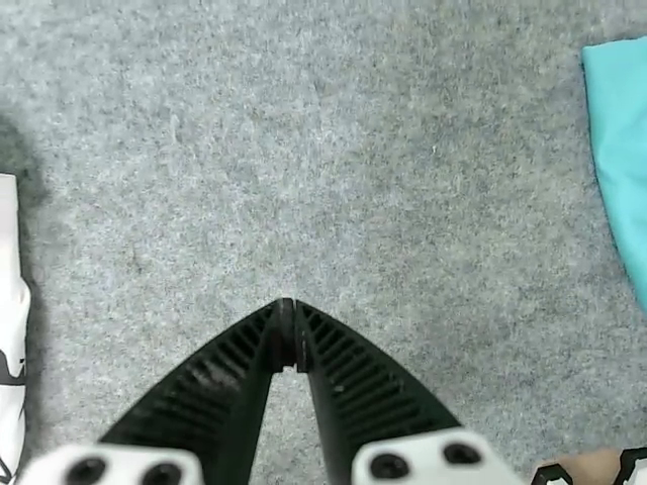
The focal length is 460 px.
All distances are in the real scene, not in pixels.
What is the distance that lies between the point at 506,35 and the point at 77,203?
0.23 metres

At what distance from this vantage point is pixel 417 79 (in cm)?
23.4

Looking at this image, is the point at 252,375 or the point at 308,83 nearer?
the point at 252,375

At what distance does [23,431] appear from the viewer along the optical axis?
0.25 metres

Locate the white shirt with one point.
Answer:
(9, 303)

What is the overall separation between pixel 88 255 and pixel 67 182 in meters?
0.04

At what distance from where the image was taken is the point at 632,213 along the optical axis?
24.7cm

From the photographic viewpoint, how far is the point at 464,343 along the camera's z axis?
0.26 meters

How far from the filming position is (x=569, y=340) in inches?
10.08

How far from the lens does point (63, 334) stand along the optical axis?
249 mm

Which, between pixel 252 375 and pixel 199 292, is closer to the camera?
pixel 252 375

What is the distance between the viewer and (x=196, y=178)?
23.8cm

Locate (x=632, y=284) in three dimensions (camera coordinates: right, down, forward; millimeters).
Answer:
(176, 26, 252)

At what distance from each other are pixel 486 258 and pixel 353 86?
11.5 centimetres

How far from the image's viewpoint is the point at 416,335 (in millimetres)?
253

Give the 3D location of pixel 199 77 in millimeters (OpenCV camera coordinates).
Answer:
(-55, -80, 231)

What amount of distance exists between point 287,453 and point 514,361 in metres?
0.14
